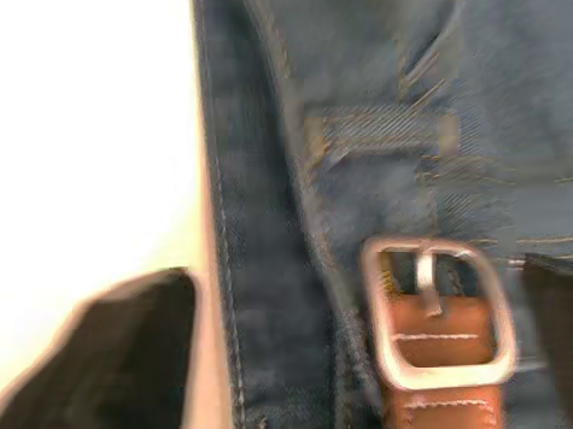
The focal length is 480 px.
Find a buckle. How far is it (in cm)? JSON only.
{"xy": [404, 377], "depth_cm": 10.3}
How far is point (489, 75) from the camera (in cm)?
17.5
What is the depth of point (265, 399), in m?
0.109
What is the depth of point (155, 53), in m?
0.143
